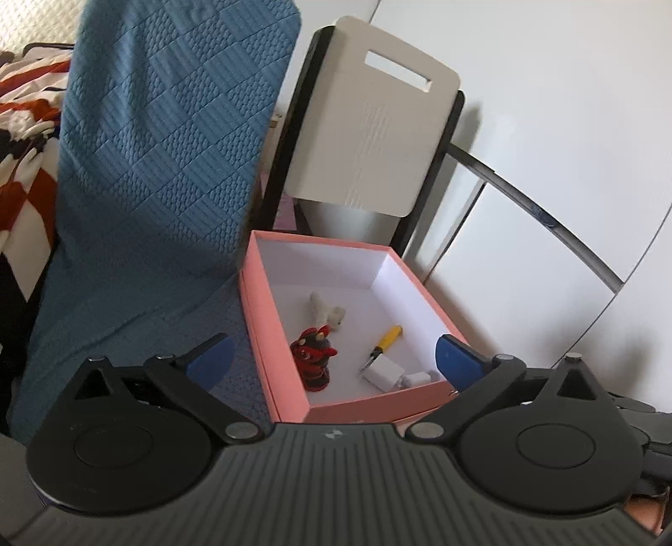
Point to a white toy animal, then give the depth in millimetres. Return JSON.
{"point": [327, 311], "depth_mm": 545}
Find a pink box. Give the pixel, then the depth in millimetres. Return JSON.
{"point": [290, 378], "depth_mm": 334}
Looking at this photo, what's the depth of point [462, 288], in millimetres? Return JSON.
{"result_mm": 682}
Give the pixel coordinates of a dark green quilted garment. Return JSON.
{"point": null}
